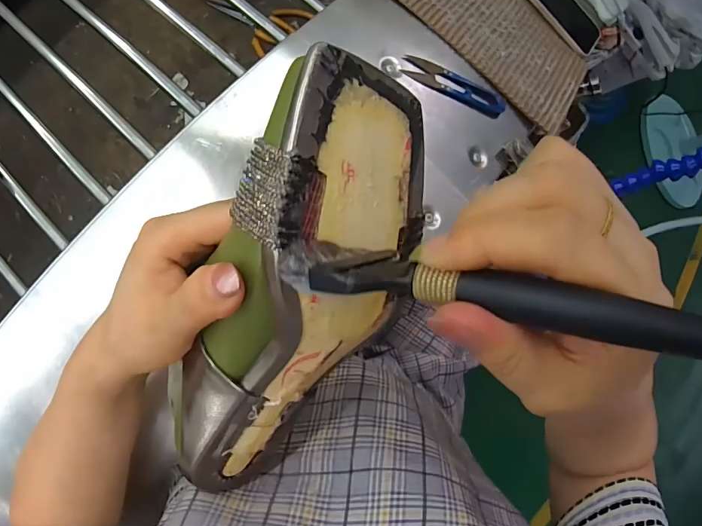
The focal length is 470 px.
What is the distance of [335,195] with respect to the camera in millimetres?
166

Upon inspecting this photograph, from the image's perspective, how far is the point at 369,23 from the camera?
1.418 ft

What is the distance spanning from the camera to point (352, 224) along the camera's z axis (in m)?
0.172

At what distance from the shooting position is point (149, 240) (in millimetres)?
206

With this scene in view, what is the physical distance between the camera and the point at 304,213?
0.158 m

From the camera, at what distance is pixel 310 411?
0.973 feet

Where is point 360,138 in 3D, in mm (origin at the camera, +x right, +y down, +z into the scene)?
(5, -46, 169)

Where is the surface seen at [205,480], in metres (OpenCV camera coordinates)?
(-0.073, 0.118, 0.222)

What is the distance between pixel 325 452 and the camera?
265 millimetres

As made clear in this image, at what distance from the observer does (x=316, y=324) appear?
18.0 cm

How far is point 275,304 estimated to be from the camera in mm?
171

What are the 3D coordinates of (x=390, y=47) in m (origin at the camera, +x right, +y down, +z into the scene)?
(0.049, -0.216, 0.435)
